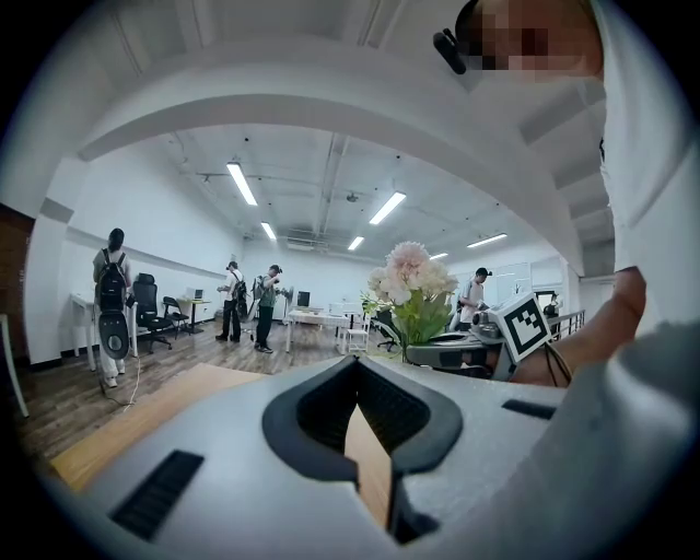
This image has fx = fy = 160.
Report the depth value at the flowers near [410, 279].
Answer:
0.20 m.
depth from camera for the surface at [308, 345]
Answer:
3.46 m.
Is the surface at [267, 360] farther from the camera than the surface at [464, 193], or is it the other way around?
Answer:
The surface at [464, 193].
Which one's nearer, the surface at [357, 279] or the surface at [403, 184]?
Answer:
The surface at [403, 184].
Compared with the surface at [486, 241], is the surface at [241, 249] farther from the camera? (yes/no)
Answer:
Yes.
